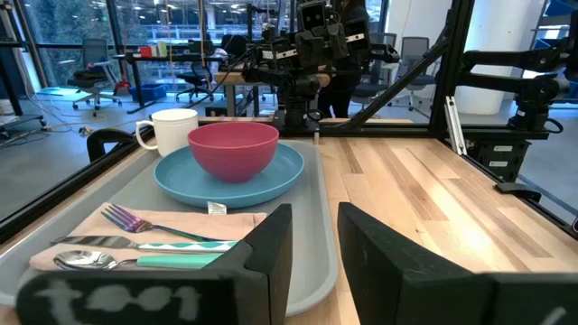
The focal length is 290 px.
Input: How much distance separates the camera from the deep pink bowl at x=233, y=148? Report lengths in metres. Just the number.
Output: 0.418
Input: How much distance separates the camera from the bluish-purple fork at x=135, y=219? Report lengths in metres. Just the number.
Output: 0.380
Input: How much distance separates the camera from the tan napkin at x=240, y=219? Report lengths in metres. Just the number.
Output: 0.387
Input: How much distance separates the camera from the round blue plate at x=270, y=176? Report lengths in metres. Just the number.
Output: 0.516
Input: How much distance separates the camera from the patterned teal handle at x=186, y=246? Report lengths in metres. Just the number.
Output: 0.340
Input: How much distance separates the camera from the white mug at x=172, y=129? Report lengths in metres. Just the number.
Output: 0.540
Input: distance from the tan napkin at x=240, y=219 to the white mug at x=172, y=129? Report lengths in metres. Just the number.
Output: 0.257
